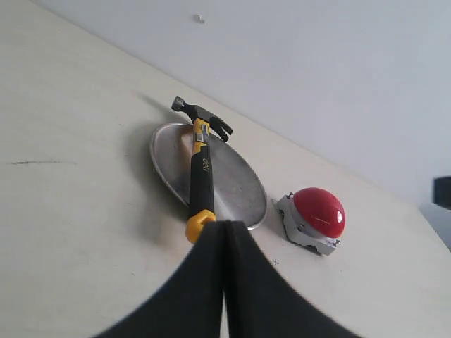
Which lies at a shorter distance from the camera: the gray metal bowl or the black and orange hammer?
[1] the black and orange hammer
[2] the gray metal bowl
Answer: 1
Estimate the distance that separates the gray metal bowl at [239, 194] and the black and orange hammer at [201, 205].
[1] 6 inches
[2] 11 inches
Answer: 1
